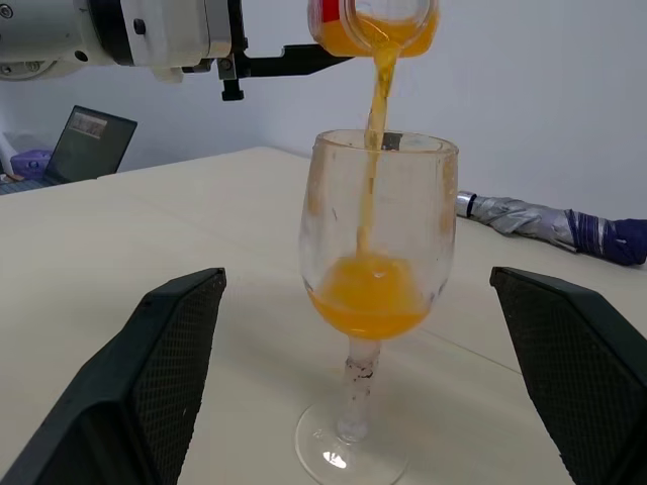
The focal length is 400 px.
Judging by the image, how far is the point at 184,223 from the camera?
20.34 inches

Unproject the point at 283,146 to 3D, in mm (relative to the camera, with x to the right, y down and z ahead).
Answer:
(-83, -217, 888)

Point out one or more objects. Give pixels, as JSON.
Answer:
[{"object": "drink", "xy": [379, 91]}]

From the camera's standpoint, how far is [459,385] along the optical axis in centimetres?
28.0

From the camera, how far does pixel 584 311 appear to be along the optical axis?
0.07 metres

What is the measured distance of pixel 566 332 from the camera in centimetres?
7.3

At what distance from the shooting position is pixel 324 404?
0.26 m

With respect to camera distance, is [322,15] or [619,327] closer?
[619,327]

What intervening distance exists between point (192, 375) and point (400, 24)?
0.578ft

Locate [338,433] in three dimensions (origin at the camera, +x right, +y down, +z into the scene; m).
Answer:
(0.010, 0.116, 0.240)

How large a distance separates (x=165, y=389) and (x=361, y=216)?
110 millimetres

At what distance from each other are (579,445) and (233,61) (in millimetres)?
240

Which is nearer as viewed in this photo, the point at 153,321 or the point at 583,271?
the point at 153,321

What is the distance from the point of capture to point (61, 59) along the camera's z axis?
0.21 metres

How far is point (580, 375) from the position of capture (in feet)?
0.23

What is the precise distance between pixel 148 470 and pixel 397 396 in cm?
22.9

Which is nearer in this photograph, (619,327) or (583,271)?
(619,327)

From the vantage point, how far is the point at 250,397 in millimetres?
262
